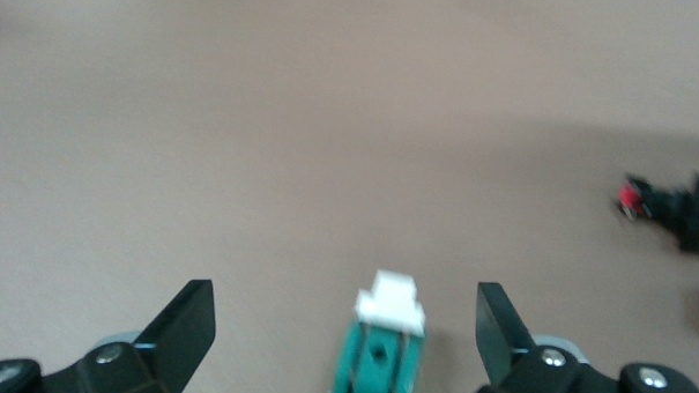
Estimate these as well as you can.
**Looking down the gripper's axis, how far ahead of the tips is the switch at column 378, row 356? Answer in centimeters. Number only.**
7.1

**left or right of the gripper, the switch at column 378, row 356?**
right

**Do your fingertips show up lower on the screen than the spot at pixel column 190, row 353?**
no

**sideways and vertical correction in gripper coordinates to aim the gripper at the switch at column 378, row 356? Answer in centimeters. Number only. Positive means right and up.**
1.3, -6.2

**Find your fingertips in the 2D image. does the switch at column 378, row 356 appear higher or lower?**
lower

